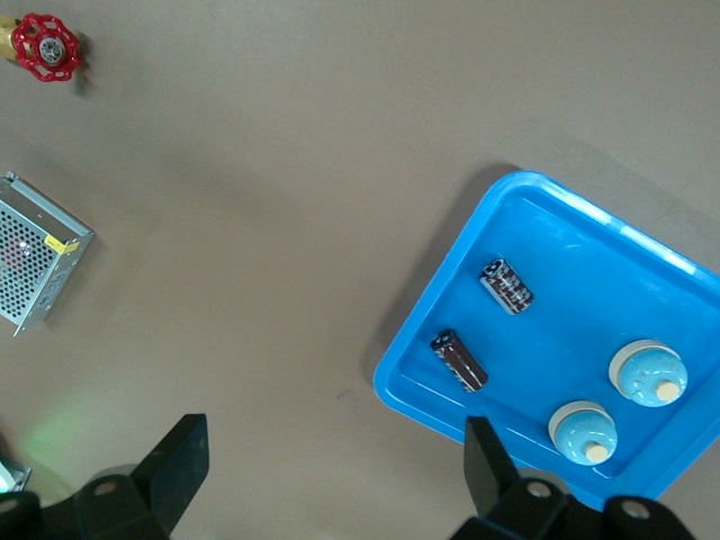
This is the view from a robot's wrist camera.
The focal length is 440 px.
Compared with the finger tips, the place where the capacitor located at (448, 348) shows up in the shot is higher.
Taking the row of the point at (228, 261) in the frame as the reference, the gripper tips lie below it.
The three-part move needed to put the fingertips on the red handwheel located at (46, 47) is 0.249 metres to the left, 0.230 metres up and 0.210 metres forward.
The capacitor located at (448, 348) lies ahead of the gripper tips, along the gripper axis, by 0.252 metres.
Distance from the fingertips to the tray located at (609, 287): 0.356 metres.
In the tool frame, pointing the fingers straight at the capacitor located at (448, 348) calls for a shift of 0.091 metres to the right and 0.030 metres down.
